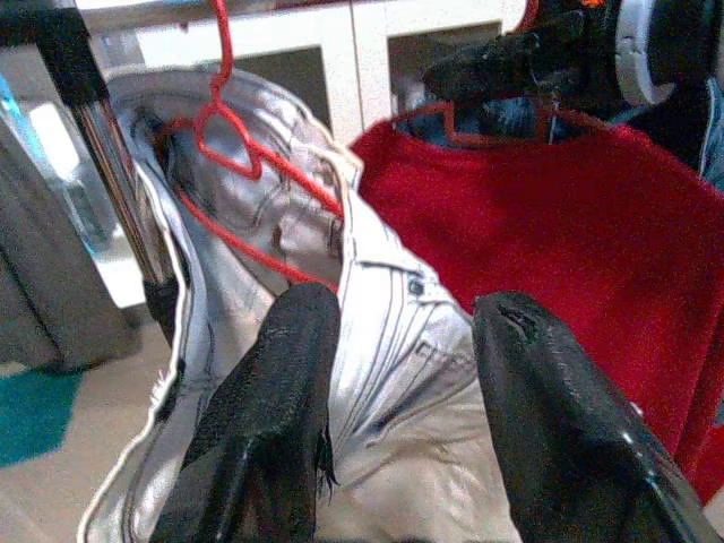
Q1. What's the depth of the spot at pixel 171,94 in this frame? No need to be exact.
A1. I'd say 30 centimetres.

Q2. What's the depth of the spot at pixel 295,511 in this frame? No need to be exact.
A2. I'd say 7 centimetres.

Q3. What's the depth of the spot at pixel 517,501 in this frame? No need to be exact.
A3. I'd say 8 centimetres.

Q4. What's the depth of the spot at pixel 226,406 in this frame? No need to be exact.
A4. I'd say 6 centimetres.

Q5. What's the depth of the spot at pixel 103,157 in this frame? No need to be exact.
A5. I'd say 26 centimetres.

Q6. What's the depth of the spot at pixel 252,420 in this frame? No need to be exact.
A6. I'd say 6 centimetres.

